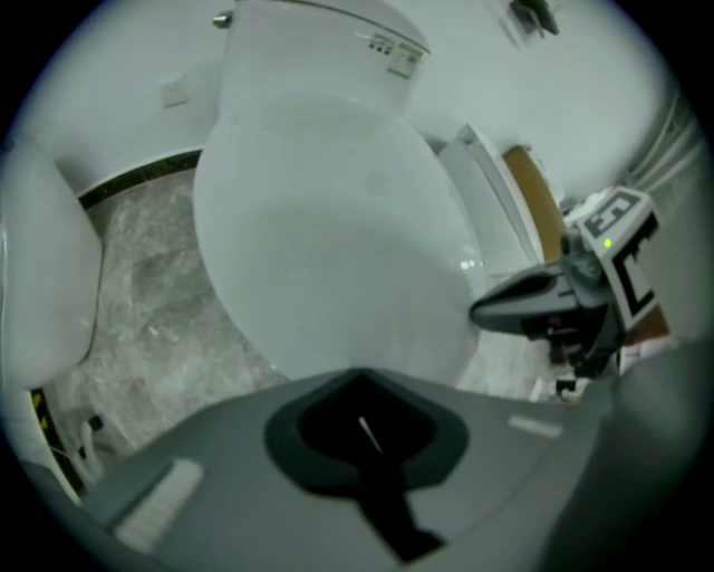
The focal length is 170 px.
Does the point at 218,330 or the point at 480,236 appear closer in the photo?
the point at 218,330

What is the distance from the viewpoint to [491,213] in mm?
537

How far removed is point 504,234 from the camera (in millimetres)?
522

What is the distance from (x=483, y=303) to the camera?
0.507 feet

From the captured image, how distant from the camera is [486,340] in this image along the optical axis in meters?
0.903

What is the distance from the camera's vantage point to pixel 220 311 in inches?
17.27

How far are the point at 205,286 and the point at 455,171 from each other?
1065mm

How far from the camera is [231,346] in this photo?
0.433 meters

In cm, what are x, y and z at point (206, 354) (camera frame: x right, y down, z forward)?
(-46.9, 20.8, 39.5)

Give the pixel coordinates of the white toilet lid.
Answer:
(335,236)

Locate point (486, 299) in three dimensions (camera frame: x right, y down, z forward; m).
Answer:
(0.136, 0.013, 0.153)

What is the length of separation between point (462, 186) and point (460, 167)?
85 millimetres

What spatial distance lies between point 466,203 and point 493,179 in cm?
15.7

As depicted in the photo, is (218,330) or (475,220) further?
(475,220)

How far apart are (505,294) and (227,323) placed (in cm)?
64.7

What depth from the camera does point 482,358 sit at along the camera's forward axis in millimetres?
857

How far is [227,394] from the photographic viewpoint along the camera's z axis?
39.5 cm
